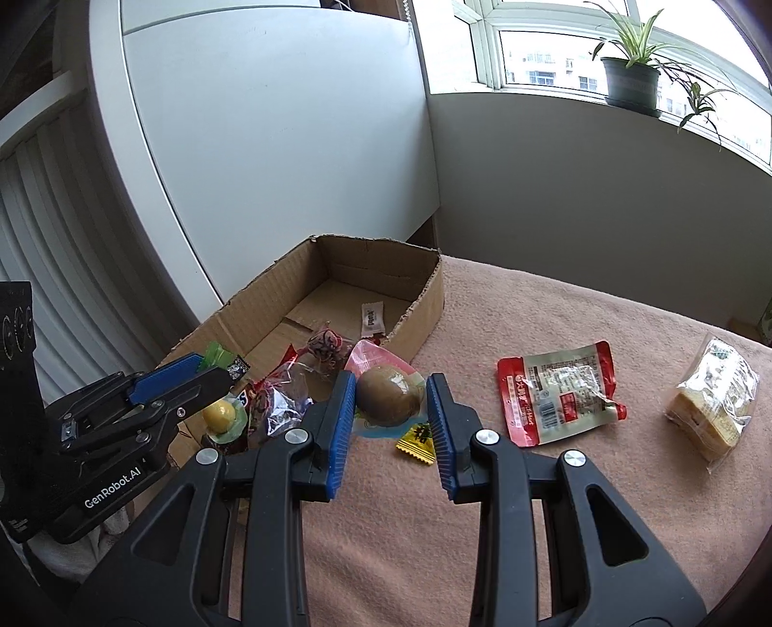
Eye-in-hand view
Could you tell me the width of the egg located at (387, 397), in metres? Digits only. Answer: 0.022
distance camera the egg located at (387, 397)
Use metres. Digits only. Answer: 0.112
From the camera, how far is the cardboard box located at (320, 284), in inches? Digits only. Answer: 13.8
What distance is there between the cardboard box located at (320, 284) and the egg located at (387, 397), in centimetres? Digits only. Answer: 26.0
